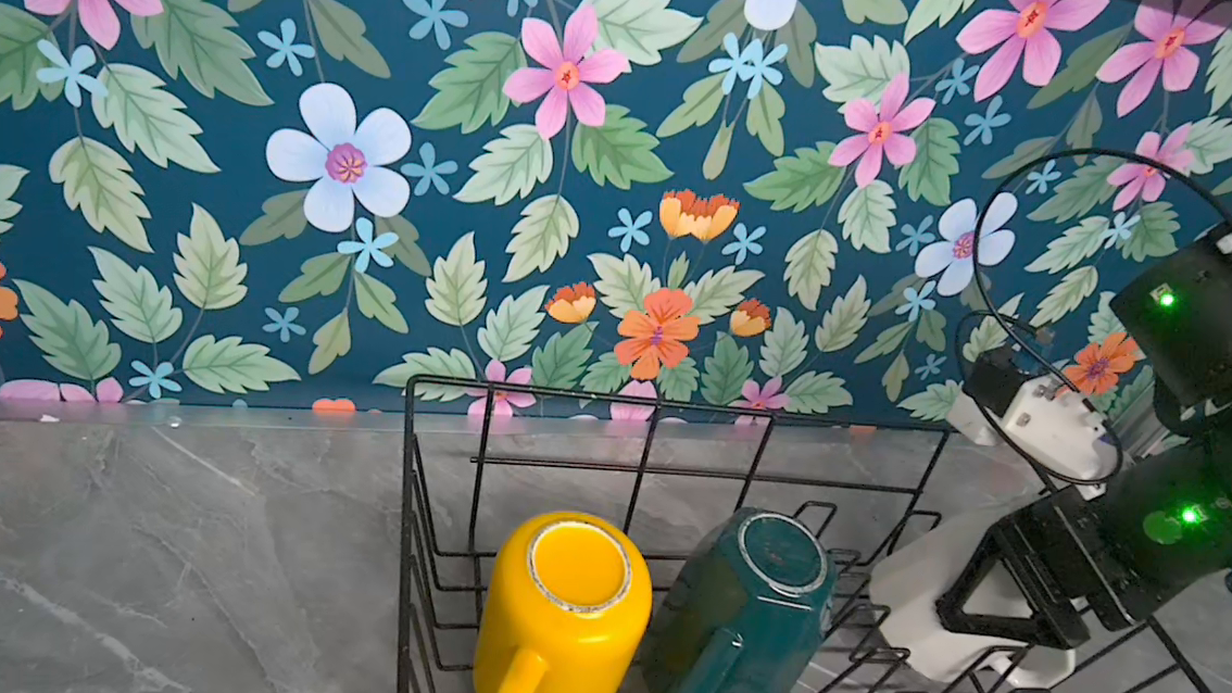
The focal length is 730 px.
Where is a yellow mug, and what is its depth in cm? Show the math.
Position in the image: (566, 602)
Edges: (479, 637), (628, 666)
Size in pixels = sqrt((628 - 479)^2 + (666 - 637)^2) = 152 px
Actual size ≈ 7.4 cm
Depth = focal length * actual size / size in pixels = 730 * 7.4 / 152 = 35.5 cm
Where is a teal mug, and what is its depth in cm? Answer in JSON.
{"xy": [733, 639], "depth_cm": 35.6}
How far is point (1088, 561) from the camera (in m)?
0.357
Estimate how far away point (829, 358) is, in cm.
66.7
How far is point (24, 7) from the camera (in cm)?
37.9
